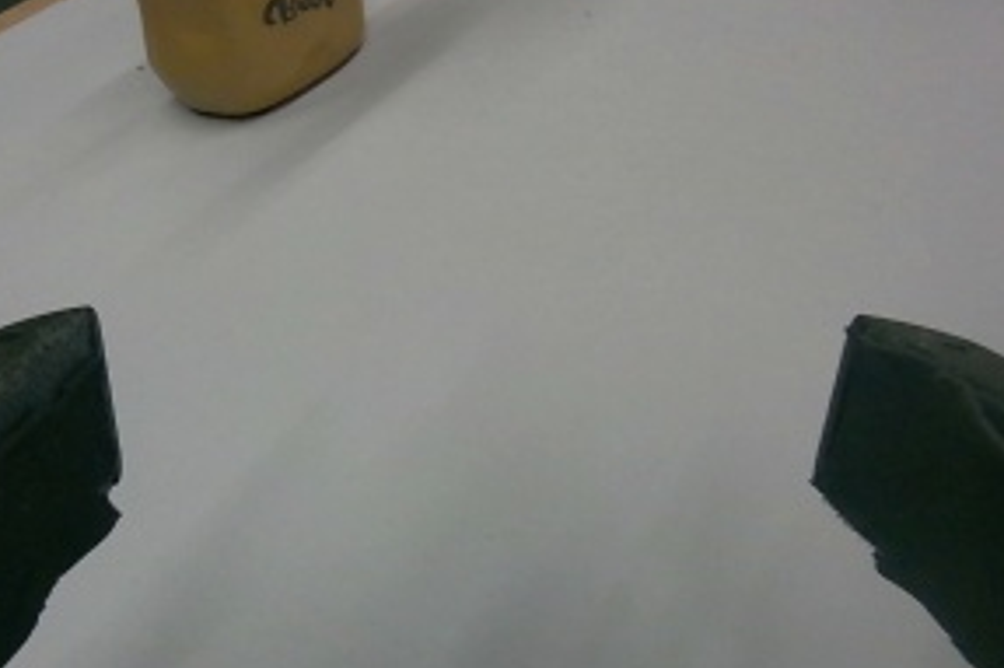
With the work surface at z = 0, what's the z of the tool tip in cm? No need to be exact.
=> 4 cm
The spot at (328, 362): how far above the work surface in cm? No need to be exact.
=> 0 cm
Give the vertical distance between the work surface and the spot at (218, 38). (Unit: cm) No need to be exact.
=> 3 cm
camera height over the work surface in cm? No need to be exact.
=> 13 cm
